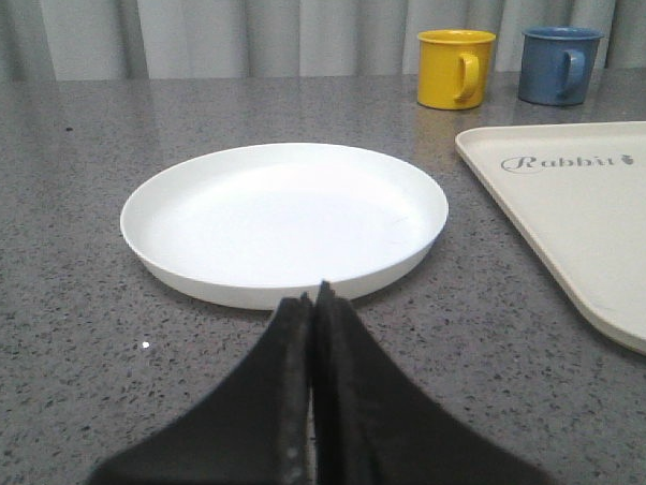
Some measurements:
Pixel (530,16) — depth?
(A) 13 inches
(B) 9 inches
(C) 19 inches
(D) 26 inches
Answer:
(D) 26 inches
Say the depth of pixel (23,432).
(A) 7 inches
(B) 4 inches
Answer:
(A) 7 inches
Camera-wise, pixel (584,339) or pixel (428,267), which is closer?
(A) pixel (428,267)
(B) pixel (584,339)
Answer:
(B) pixel (584,339)
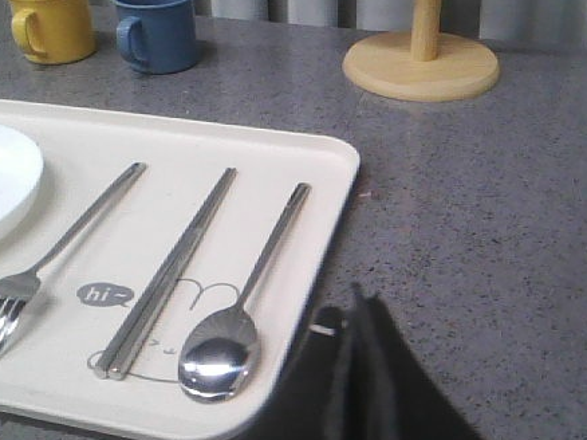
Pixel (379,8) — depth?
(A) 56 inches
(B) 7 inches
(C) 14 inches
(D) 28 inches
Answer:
(D) 28 inches
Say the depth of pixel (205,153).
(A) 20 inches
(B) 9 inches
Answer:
(A) 20 inches
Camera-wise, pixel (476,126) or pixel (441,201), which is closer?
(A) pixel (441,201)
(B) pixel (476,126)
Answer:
(A) pixel (441,201)
